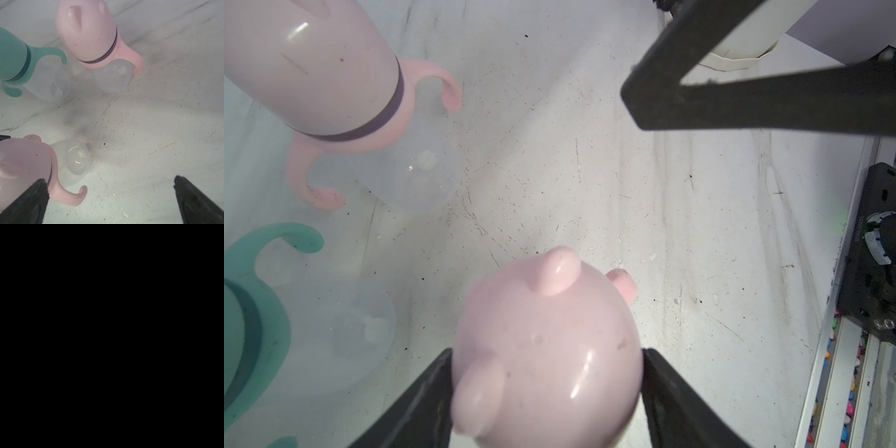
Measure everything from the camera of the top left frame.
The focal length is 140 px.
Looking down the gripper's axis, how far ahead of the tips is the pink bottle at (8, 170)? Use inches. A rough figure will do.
1 inch
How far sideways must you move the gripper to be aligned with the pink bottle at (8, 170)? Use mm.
93 millimetres to the left
